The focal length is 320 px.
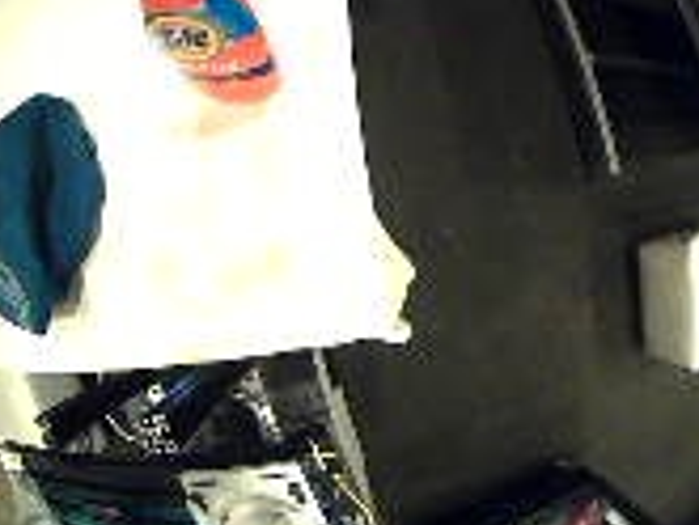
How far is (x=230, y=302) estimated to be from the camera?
1.116 feet

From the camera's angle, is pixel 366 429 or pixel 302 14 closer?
pixel 302 14

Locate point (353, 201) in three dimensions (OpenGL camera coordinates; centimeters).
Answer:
(0.3, 6.3, -33.0)

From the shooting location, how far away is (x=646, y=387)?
3.153ft

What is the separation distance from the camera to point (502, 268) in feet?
3.23

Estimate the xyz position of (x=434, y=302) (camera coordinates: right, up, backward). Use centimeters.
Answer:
(26.4, -13.0, -100.2)

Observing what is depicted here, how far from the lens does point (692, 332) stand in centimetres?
66.5

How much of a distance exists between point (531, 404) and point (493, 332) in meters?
0.33

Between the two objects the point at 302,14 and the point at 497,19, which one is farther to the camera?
the point at 497,19

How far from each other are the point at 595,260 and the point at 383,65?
1053 millimetres

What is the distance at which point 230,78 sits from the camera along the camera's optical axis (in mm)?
275

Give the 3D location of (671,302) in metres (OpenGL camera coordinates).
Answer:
(1.085, -0.169, -0.747)

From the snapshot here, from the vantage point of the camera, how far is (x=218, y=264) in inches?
13.37

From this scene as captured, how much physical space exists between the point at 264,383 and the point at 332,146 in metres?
0.57

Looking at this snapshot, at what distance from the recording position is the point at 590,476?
0.80 metres

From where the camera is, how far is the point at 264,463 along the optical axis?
0.29 meters

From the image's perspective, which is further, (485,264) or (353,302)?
(485,264)

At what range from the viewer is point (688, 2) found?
0.35m

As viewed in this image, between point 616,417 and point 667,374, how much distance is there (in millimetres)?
345

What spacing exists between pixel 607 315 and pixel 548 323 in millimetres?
281

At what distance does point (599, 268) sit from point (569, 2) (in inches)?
46.50
